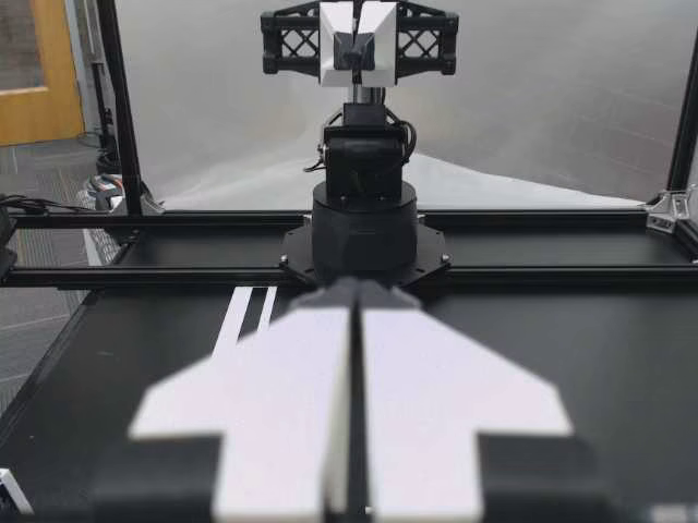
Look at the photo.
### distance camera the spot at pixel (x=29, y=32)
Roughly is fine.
around 282 centimetres

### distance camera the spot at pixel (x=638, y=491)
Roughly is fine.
around 48 centimetres

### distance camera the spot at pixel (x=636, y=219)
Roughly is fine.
around 88 centimetres

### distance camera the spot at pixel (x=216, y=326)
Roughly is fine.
around 68 centimetres

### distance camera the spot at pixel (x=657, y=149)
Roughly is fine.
around 99 centimetres

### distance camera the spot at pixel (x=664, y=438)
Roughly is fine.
around 53 centimetres

